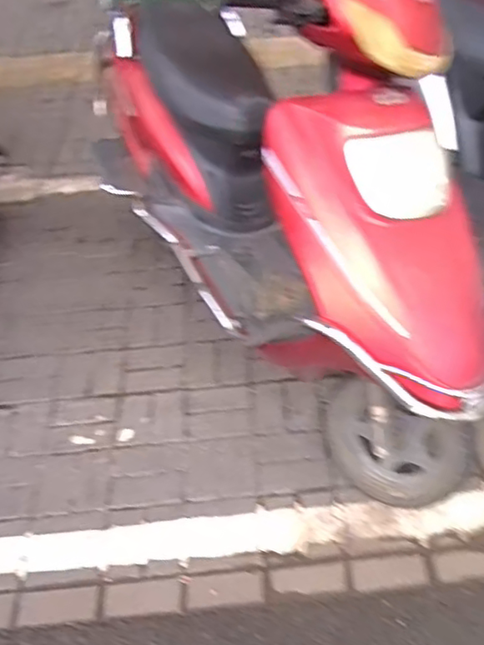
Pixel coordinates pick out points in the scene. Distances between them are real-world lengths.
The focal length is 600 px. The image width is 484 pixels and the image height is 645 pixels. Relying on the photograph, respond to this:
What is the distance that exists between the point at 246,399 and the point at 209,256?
0.44 metres

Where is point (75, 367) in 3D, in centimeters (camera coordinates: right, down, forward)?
(-53.4, 15.6, 203.2)

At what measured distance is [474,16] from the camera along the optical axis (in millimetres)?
1896

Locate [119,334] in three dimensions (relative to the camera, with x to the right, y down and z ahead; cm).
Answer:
(-42.4, 5.4, 221.2)

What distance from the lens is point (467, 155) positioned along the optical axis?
6.888ft

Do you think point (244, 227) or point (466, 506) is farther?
point (244, 227)

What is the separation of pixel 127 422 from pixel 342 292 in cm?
92.9

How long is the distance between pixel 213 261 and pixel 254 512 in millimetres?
740

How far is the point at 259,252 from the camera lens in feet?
6.07

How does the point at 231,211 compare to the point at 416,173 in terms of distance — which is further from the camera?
the point at 231,211

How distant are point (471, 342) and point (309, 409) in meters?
0.69

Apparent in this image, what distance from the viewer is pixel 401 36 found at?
3.718 ft

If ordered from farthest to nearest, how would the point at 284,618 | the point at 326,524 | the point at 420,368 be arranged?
the point at 326,524
the point at 284,618
the point at 420,368

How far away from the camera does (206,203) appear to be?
6.173 ft

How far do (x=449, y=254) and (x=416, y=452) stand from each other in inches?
19.90

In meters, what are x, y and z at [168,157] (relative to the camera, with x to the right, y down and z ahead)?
(-0.208, -0.472, 1.917)

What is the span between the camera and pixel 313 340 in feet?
4.87

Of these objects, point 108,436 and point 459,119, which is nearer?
point 108,436

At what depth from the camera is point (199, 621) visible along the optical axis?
138.8 centimetres

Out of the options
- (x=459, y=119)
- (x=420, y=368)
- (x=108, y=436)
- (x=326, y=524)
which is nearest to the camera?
(x=420, y=368)

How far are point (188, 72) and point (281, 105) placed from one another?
918mm

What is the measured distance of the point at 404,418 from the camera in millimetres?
1406

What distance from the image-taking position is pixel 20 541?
5.230 ft
